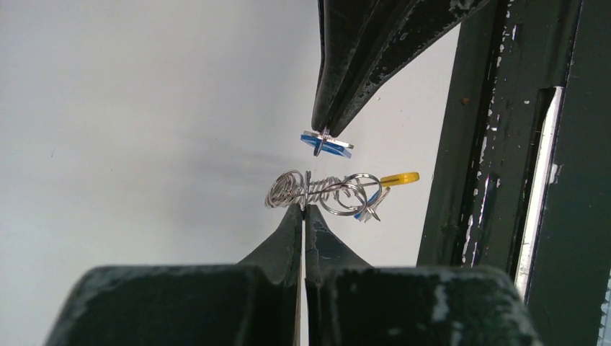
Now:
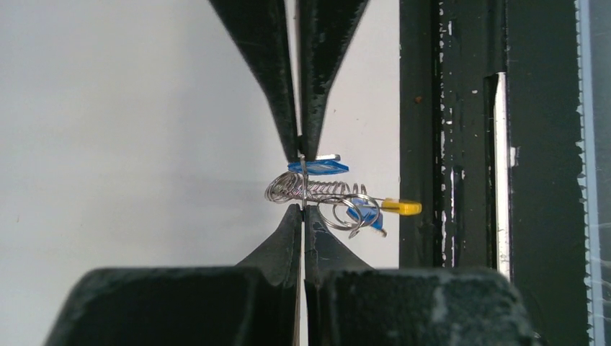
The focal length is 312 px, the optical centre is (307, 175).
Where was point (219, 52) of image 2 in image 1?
[271, 21]
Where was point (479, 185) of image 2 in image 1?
[512, 196]
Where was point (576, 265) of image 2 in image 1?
[596, 290]
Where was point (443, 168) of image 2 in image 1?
[479, 173]
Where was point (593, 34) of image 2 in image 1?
out of view
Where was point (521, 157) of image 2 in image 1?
[561, 175]
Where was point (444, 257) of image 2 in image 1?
[463, 260]
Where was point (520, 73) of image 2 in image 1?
[579, 91]
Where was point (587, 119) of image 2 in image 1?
out of view
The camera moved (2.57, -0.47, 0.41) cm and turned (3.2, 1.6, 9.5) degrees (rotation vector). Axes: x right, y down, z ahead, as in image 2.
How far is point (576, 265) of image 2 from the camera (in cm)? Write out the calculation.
In image 1: (596, 290)
Lens distortion: small
Without the rotation = (596, 290) rotated by (-3.2, -1.6, -9.5) degrees = (601, 258)
Parallax in x = 601 − 576 = 25 px
Pixels from centre = 601 − 307 = 294 px
Depth = (focal length × move right − pixels from centre × move ahead) / parallax = (312 × 2.57 − 294 × 0.41) / 25 = (801.84 − 120.54) / 25 = 681.3 / 25 = 27.3 cm
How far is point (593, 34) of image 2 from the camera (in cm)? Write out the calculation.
In image 1: out of view, so can't triangulate
Estimated depth ≈ 28.3 cm
